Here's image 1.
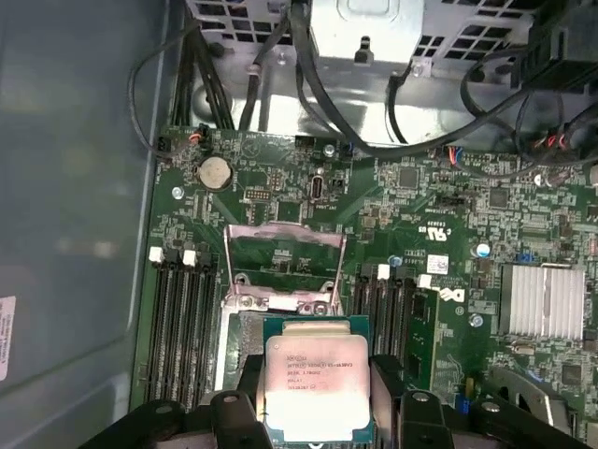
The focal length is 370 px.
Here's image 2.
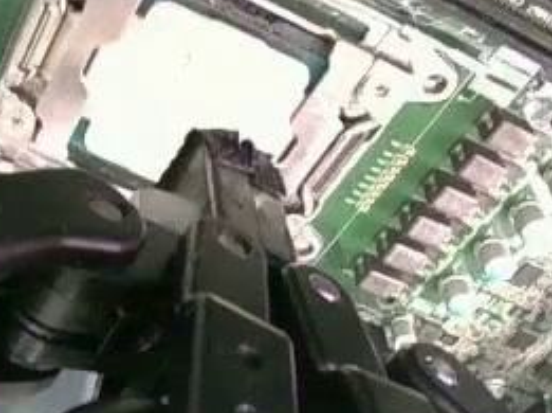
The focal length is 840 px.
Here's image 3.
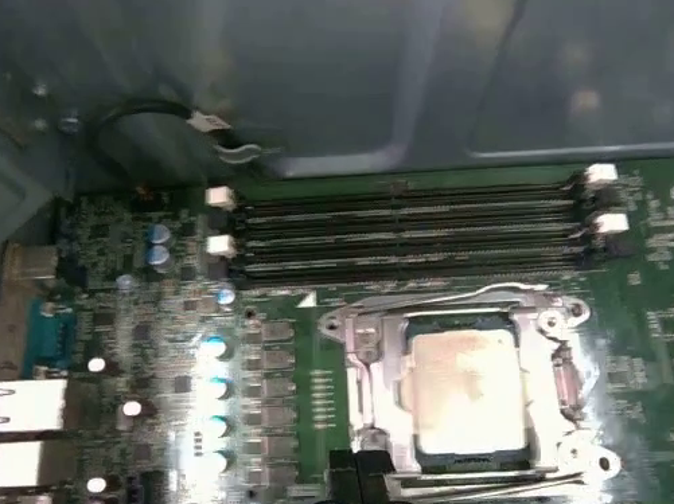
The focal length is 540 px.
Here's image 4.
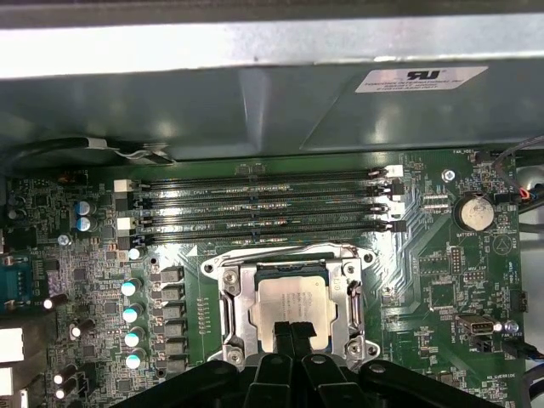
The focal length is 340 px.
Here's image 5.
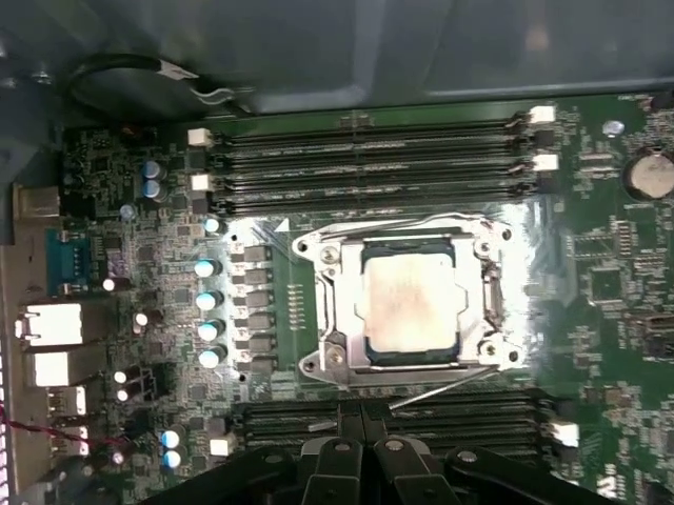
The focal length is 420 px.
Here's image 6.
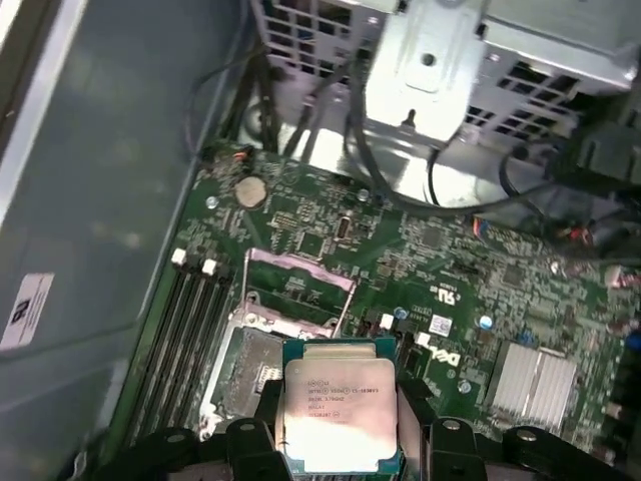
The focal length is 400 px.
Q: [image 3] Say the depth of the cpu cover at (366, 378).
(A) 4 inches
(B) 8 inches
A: B
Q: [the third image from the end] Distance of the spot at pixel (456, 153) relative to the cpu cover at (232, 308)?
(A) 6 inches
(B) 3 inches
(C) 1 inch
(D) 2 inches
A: A
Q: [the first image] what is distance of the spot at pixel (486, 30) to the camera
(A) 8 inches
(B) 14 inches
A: A
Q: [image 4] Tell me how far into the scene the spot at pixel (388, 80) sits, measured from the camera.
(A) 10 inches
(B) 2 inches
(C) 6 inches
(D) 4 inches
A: D
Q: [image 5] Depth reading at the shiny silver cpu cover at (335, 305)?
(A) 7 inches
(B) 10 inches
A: A
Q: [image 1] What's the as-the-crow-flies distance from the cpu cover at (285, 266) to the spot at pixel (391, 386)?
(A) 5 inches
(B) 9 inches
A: A
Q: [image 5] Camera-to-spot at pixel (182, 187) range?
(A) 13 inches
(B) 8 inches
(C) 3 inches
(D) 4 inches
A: B
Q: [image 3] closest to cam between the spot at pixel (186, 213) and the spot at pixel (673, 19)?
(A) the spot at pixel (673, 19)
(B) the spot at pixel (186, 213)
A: A
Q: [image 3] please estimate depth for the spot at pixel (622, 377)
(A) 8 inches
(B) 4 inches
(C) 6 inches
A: A
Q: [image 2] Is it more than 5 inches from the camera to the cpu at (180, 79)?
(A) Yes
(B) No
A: A
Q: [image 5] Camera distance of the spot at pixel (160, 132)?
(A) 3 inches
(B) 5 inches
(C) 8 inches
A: C
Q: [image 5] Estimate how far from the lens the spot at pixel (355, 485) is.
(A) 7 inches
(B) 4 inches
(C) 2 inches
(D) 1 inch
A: B
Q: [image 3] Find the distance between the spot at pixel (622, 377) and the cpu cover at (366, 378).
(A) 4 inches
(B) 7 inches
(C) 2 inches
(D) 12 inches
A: A
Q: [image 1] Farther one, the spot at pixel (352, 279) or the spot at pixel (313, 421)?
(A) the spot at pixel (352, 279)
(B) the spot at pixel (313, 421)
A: A
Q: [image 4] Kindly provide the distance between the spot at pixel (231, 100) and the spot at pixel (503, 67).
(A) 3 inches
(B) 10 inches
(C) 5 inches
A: A
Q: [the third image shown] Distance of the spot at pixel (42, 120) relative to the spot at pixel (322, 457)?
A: 6 inches
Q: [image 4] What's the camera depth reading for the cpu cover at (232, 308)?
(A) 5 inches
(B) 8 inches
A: B
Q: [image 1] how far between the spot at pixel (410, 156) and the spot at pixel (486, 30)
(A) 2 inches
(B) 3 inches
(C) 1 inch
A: B
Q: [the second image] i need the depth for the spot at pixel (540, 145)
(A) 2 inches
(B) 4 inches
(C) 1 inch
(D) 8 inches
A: D
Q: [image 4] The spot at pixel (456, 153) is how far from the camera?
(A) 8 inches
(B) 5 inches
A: A
